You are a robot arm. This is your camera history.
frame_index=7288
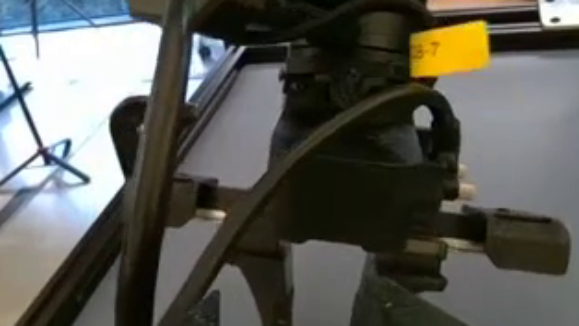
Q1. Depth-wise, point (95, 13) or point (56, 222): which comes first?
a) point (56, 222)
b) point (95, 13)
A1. a)

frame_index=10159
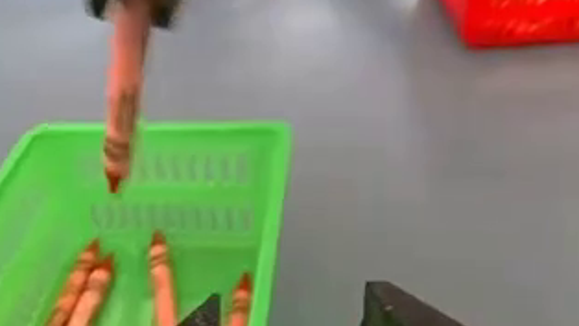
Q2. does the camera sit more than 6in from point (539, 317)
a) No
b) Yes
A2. b)

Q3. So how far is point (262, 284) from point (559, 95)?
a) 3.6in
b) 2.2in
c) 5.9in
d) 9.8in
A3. d)

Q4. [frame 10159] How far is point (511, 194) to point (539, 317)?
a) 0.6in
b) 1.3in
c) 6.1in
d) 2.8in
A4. d)

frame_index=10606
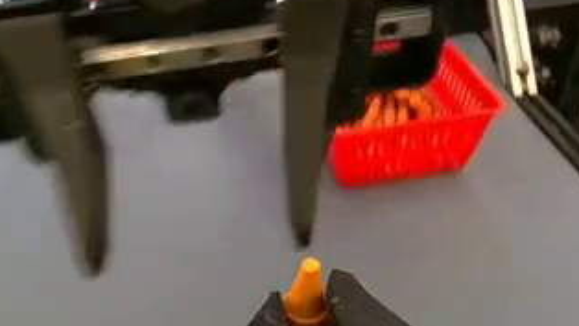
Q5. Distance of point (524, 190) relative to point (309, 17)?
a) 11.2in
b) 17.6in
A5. a)

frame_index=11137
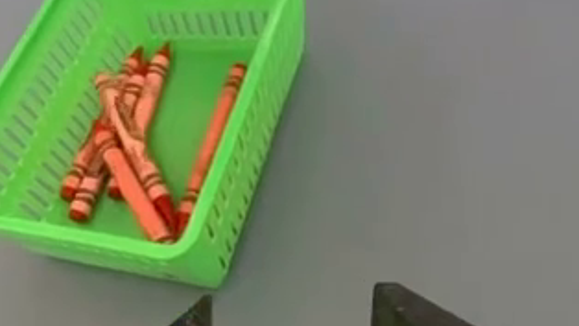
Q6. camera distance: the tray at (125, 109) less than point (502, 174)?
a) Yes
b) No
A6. b)

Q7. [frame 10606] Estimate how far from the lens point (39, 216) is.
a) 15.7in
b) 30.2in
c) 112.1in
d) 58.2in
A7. a)

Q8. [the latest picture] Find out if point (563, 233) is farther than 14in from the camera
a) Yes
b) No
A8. b)

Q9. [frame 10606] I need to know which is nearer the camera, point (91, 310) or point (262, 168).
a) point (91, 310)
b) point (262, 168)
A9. a)

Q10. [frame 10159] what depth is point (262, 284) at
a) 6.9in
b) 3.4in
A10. a)

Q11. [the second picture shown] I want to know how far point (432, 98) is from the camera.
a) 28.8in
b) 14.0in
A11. b)

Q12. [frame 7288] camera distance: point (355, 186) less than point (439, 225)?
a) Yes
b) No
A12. a)

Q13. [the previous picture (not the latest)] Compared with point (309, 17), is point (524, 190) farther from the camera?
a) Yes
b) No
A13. a)

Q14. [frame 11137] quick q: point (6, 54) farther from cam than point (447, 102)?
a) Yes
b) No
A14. a)

